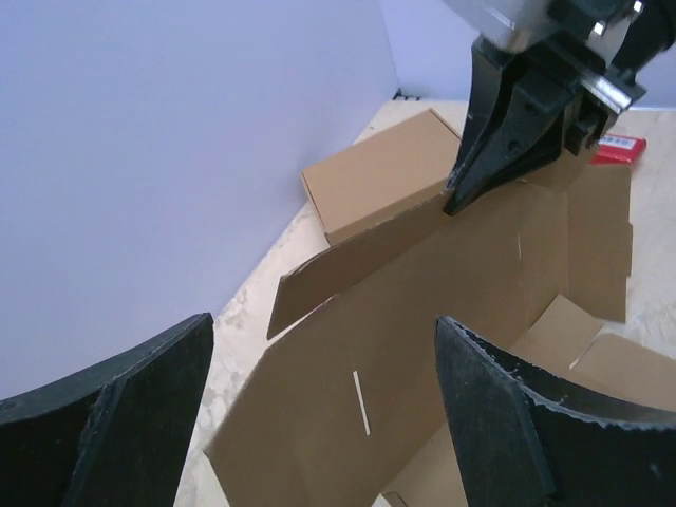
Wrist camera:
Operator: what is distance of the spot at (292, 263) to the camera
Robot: 689 millimetres
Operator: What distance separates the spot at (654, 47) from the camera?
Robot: 185 millimetres
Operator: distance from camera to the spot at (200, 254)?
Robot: 619 millimetres
